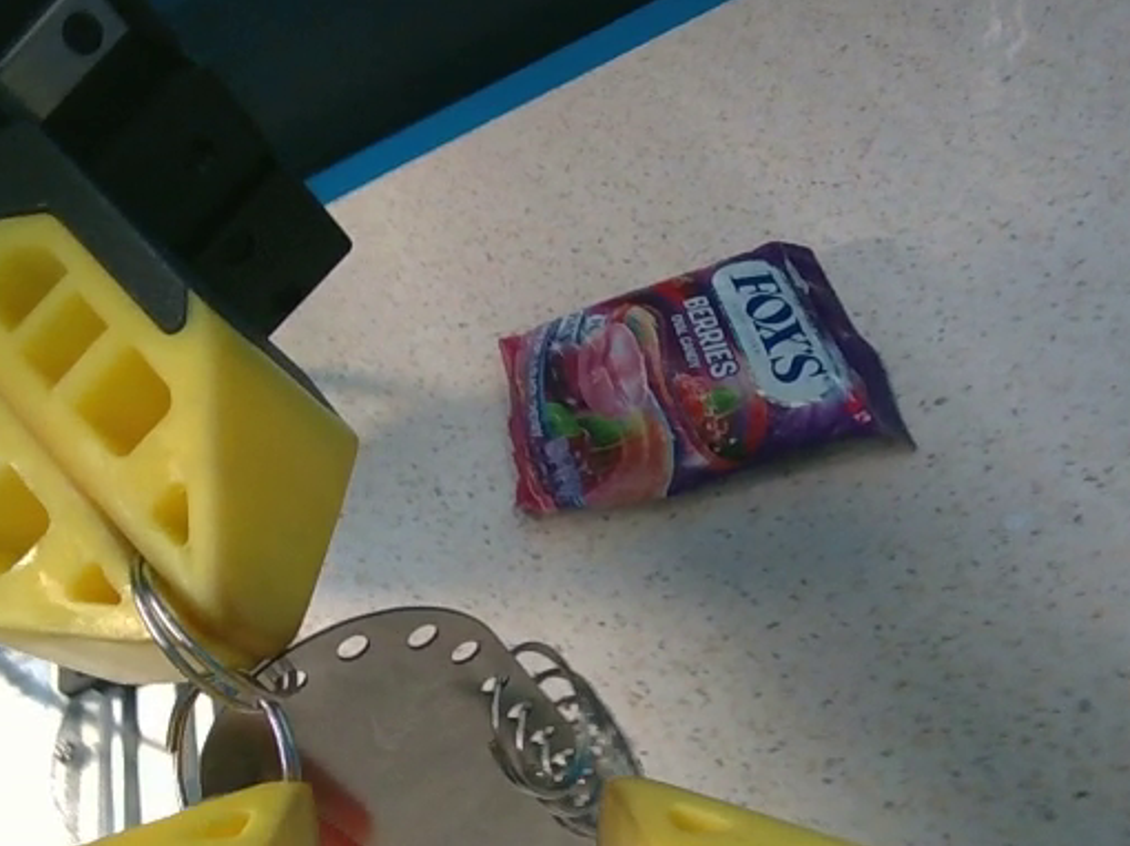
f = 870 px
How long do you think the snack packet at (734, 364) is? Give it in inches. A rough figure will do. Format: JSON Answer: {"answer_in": 6}
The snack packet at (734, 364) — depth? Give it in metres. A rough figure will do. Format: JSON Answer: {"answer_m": 0.37}
